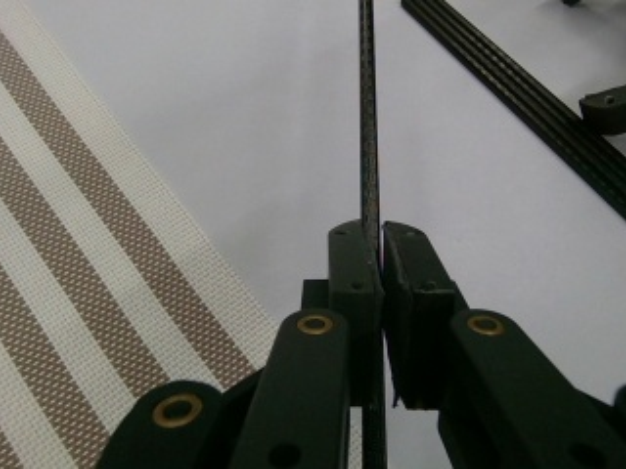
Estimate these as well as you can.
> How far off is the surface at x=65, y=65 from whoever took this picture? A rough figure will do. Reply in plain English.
0.18 m, roughly.
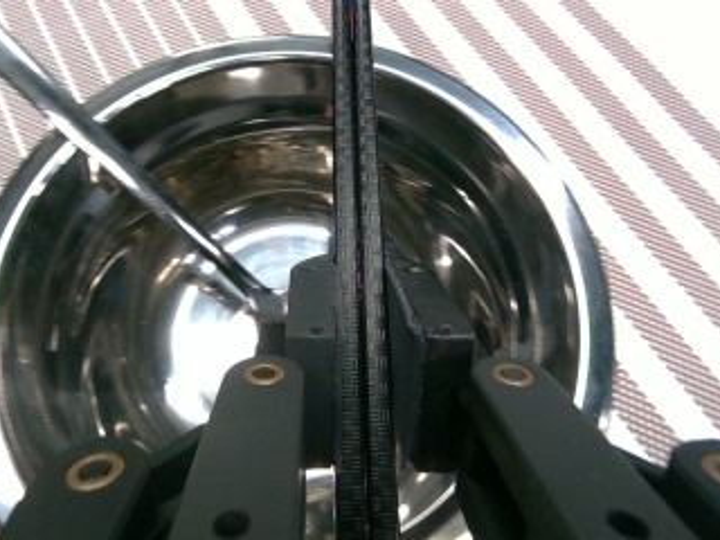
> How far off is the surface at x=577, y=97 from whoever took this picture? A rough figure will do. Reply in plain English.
0.19 m, roughly.
